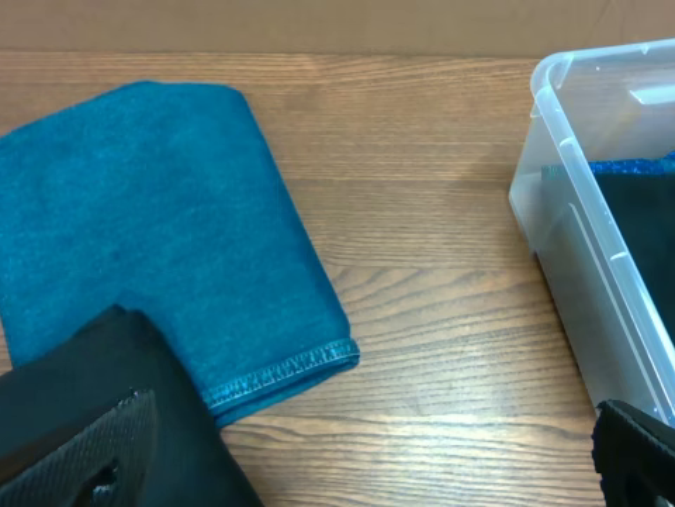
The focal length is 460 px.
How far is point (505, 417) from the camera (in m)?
0.34
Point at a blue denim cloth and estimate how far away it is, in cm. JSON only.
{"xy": [135, 211], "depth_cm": 35.0}
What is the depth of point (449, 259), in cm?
39.7
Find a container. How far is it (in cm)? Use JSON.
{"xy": [626, 97], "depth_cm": 33.9}
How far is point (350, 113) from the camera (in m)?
0.47
